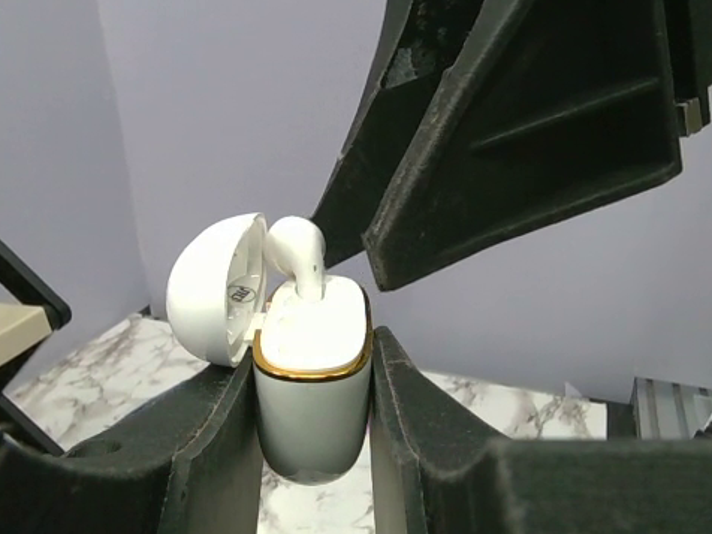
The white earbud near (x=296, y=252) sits 5 in from the camera.
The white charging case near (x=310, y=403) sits 4 in from the camera.
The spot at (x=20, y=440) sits 21 in from the camera.
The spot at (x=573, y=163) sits 6 in from the camera.
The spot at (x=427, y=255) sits 5 in from the camera.
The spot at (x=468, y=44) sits 5 in from the camera.
